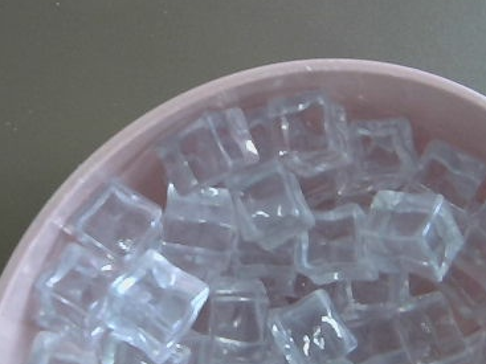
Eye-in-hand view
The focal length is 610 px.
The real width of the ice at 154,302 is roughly 2.8 centimetres.
